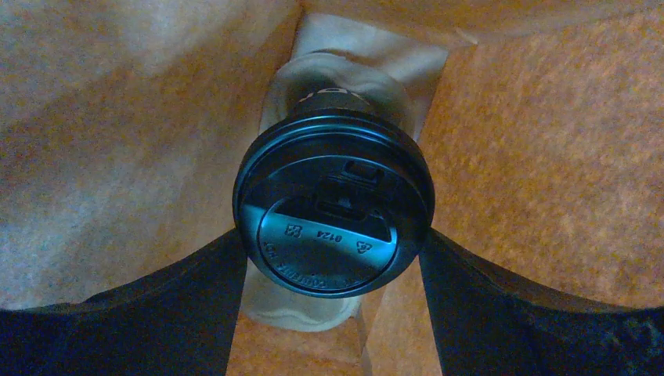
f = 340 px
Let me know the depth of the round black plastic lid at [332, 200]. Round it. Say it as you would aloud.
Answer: Twelve centimetres.
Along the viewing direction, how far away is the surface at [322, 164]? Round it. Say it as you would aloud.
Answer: Eleven centimetres.
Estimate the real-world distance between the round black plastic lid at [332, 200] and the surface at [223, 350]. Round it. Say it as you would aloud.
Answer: Six centimetres.
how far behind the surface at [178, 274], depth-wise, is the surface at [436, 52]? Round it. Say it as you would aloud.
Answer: Fifteen centimetres.
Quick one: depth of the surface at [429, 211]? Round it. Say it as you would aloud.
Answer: Twelve centimetres.
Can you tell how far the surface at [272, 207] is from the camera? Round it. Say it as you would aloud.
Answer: Twelve centimetres.
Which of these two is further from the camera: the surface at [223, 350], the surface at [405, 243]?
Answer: The surface at [405, 243].
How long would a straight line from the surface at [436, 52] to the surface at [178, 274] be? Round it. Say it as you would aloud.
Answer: Twenty-two centimetres.
